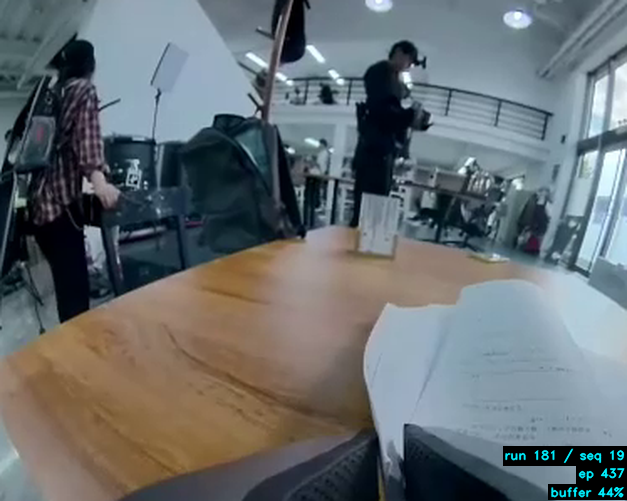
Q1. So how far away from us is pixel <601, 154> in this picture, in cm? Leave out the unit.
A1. 246.2

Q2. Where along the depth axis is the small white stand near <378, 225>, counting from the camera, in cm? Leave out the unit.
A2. 58.2

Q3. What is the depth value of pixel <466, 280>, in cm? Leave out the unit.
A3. 44.9

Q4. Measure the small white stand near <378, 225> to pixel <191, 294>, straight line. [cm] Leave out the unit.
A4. 41.2

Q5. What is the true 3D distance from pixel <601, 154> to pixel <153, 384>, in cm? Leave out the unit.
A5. 550.4

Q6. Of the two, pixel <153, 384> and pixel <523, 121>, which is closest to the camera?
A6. pixel <153, 384>

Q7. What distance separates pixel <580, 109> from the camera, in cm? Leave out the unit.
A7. 291.0

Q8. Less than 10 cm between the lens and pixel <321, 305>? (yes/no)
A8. No

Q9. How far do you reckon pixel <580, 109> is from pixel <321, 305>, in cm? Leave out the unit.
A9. 614.6

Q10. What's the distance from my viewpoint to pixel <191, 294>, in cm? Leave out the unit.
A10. 33.4

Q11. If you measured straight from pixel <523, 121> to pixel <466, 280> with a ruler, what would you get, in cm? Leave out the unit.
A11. 620.9

